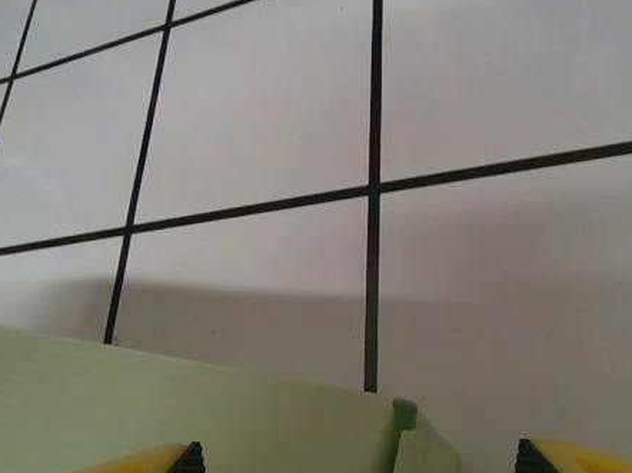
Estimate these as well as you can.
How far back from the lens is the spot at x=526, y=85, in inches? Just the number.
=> 7
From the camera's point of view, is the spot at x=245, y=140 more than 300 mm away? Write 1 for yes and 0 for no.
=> 0
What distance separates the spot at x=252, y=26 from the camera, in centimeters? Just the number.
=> 23
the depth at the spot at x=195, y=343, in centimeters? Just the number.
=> 19
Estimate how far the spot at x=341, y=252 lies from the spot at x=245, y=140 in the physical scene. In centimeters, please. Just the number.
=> 6
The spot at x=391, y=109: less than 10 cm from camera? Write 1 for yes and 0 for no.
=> 0
